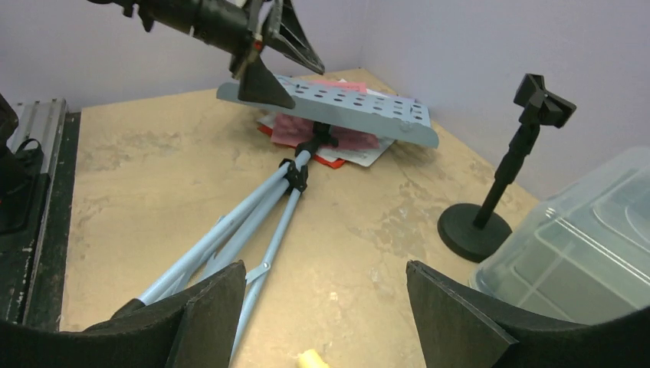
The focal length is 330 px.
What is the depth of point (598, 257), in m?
0.22
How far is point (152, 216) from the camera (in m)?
0.49
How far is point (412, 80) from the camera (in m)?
0.80
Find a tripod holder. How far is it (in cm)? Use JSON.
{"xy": [474, 230], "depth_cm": 48.5}
